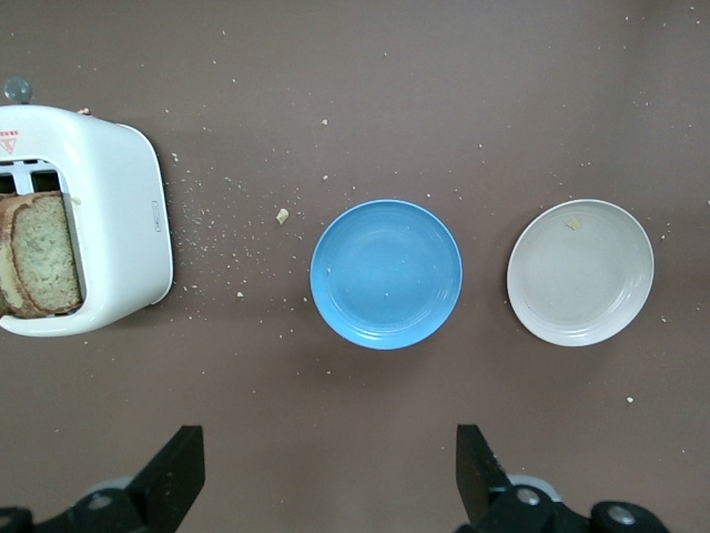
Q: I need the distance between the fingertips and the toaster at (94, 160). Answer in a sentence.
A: Measured from the fingertips, the toaster is 15.2 inches away.
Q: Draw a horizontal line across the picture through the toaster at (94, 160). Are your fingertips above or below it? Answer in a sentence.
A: The fingertips appear below the toaster at (94, 160) in the picture.
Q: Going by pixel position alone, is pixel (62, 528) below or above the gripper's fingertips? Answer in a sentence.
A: In the frame, pixel (62, 528) is below the gripper's fingertips.
